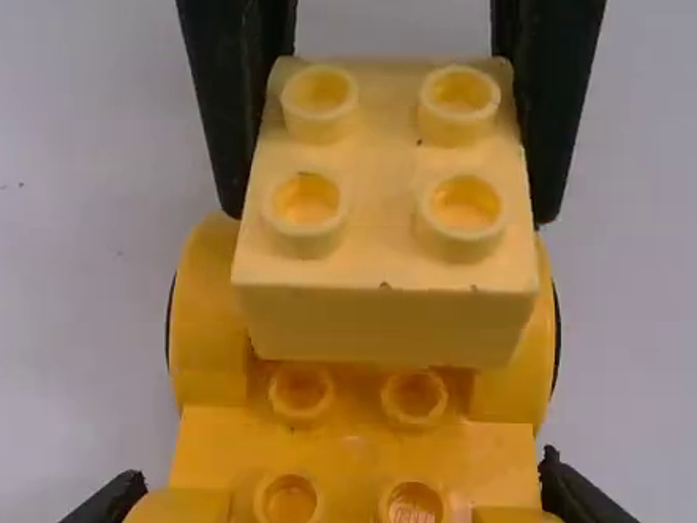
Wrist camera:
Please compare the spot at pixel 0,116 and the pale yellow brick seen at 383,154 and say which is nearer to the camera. the pale yellow brick seen at 383,154
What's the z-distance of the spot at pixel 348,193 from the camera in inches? 2.7 inches
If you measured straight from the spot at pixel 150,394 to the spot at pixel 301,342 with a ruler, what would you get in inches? 2.0 inches
